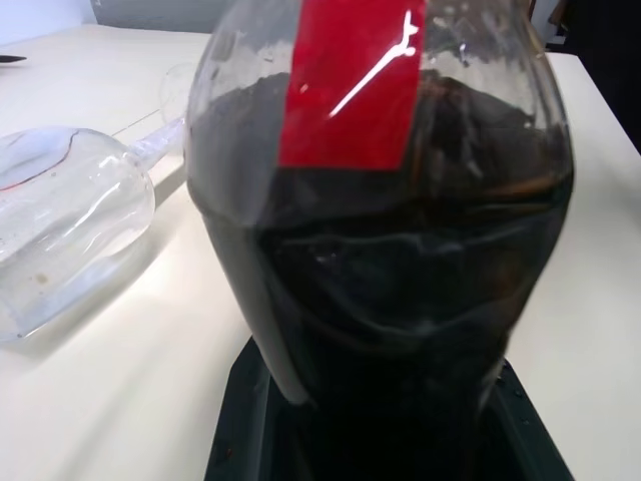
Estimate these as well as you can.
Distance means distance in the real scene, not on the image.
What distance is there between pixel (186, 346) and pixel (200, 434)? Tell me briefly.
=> distance from pixel (186, 346) to pixel (200, 434) is roughly 38 millimeters
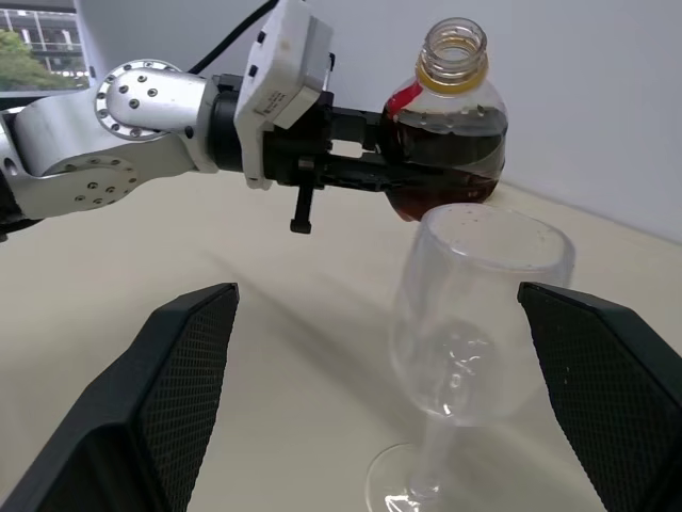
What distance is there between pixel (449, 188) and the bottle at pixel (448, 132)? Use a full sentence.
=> distance from pixel (449, 188) to the bottle at pixel (448, 132) is roughly 38 millimeters
